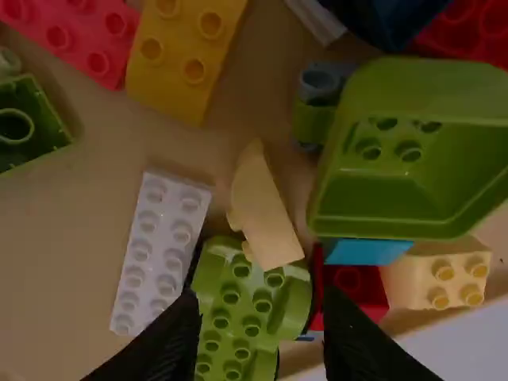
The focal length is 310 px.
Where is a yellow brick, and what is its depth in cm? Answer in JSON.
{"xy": [186, 55], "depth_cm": 11.1}
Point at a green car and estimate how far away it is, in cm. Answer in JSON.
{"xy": [226, 298], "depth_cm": 14.7}
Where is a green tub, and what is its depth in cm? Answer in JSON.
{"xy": [413, 88], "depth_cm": 8.3}
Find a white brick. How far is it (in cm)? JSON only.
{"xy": [159, 254], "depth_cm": 15.2}
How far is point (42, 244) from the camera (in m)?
0.160
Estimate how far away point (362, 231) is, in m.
0.126
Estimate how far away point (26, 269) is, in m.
0.164
